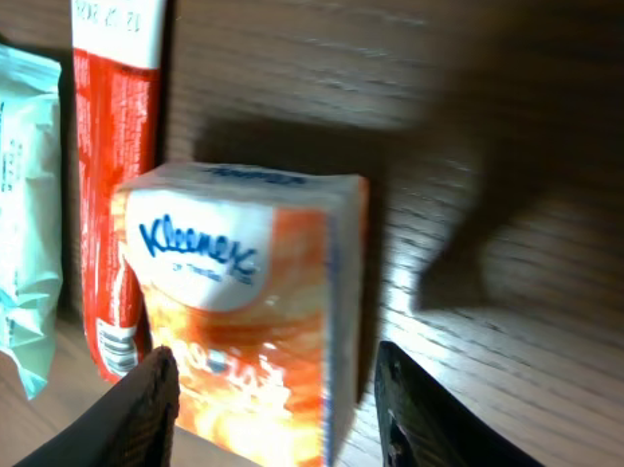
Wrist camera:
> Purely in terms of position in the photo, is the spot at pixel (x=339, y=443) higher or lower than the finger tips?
Lower.
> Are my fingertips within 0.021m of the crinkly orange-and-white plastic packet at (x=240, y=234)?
No.
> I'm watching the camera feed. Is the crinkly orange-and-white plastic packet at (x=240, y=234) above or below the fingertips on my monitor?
Above.
